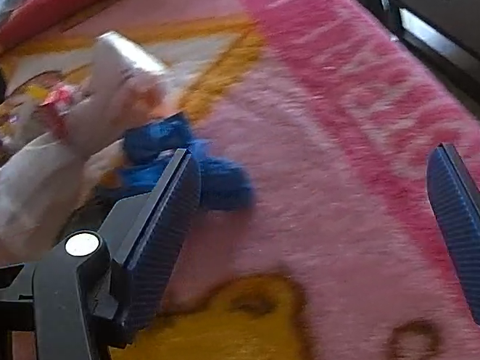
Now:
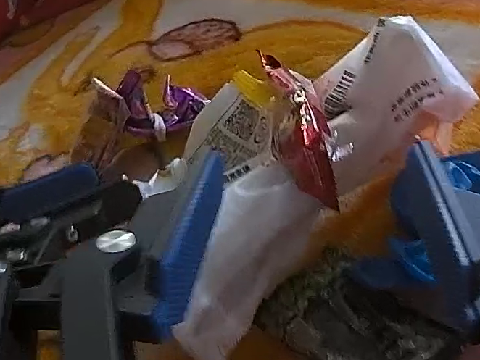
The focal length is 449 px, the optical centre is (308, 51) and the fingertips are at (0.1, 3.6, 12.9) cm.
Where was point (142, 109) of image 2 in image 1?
out of view
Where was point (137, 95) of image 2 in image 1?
out of view
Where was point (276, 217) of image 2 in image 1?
[56, 160]
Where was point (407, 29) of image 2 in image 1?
[108, 40]
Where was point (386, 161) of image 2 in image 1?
[115, 124]
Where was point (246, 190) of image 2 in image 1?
[33, 147]
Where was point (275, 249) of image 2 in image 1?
[57, 179]
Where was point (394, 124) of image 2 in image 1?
[113, 100]
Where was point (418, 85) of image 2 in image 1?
[120, 73]
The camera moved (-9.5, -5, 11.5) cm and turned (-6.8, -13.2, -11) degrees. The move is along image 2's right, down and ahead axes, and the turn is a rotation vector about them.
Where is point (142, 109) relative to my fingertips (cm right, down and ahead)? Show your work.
Same point in image 1: out of view, so can't triangulate
Depth ≈ 25.2 cm
Right of the camera ≈ -9.8 cm
Down from the camera ≈ 3.4 cm
Offset = (right, down, depth) - fingertips = (-9.8, 3.4, 25.2) - (0.1, 3.6, 12.9) = (-9.9, -0.2, 12.3) cm
Between the fingers? no
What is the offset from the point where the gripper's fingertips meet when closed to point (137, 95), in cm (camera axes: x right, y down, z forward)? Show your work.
Same point in image 1: out of view, so can't triangulate
Depth ≈ 25.2 cm
Right of the camera ≈ -10.2 cm
Down from the camera ≈ 2.6 cm
Offset = (right, down, depth) - fingertips = (-10.2, 2.6, 25.2) - (0.1, 3.6, 12.9) = (-10.3, -1.0, 12.3) cm
Between the fingers? no
